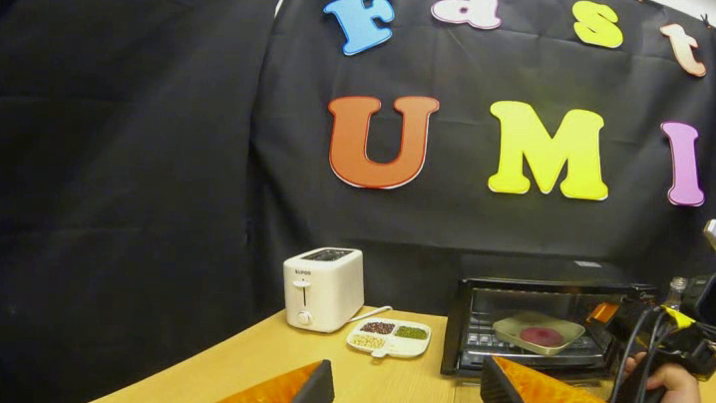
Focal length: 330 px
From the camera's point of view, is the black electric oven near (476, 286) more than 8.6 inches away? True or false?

true

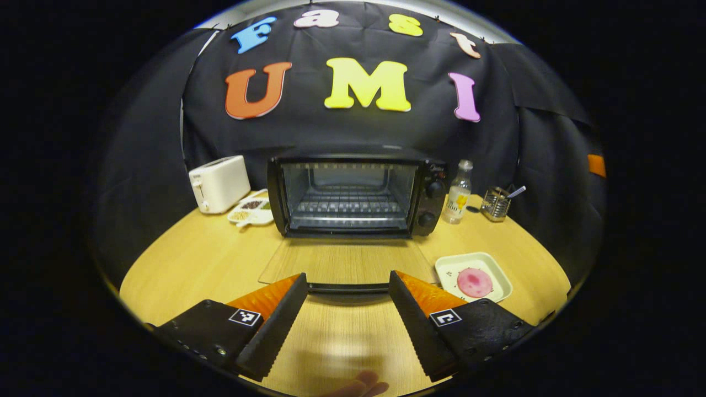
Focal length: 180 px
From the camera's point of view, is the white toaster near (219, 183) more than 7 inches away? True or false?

true

